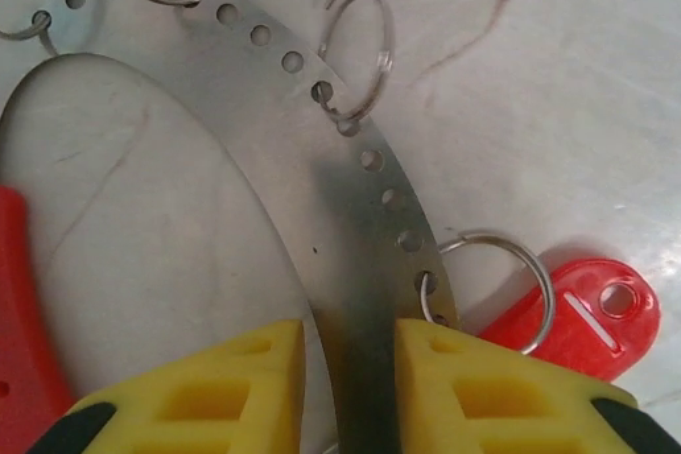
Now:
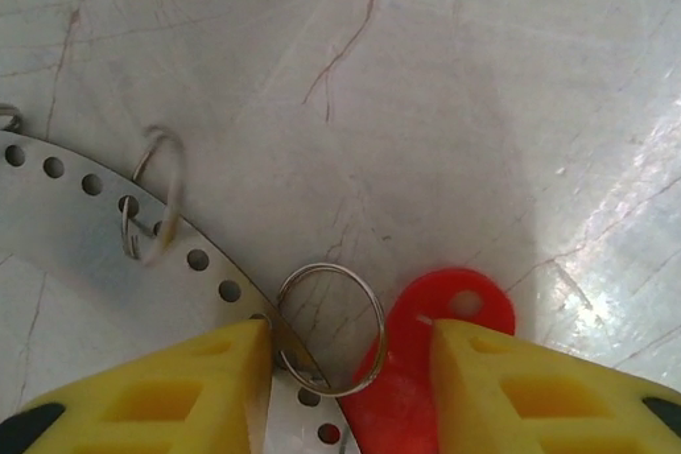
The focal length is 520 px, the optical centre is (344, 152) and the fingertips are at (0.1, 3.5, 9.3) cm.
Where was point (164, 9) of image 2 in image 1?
out of view
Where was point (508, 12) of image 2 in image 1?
[606, 58]
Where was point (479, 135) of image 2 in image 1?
[557, 156]
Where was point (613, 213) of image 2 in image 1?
[657, 257]
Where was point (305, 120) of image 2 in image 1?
[407, 102]
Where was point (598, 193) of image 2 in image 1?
[648, 235]
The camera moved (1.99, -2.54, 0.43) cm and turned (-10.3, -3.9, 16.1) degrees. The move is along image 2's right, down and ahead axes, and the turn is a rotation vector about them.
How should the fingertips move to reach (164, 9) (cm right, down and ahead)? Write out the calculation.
In image 1: out of view, so can't triangulate
Depth ~ 9.0 cm
Right of the camera = (x - centre x) * depth / focal length = (164 - 344) * 9.0 / 520 = -3.1 cm
Down from the camera = (y - centre y) * depth / focal length = (9 - 152) * 9.0 / 520 = -2.5 cm
From the fingertips = (right, down, depth) - fingertips = (-3.1, -2.5, 9.0) - (0.1, 3.5, 9.3) = (-3.2, -6.0, -0.3) cm
Would the fingertips close on that exact spot? no
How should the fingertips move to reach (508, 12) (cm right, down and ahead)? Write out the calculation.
In image 1: (606, 58)
Lens distortion: small
Corrected for the turn = (606, 58) rotated by (10.3, 3.9, -16.1) degrees = (616, -131)
Disparity in y = -131 - 12 = -143 px
Pixels from centre = -131 - 152 = -283 px
Depth = (focal length * move down - pixels from centre * move ahead) / disparity = (520 * (-2.54) - (-283) * 0.43) / (-143) = (-1320.8 - (-121.69)) / (-143) = -1199.11 / (-143) = 8.4 cm
Right of the camera = (x - centre x) * depth / focal length = (508 - 344) * 8.4 / 520 = 2.6 cm
Down from the camera = (y - centre y) * depth / focal length = (12 - 152) * 8.4 / 520 = -2.3 cm
From the fingertips = (right, down, depth) - fingertips = (2.6, -2.3, 8.4) - (0.1, 3.5, 9.3) = (2.5, -5.8, -0.9) cm
Would the fingertips close on that exact spot? no
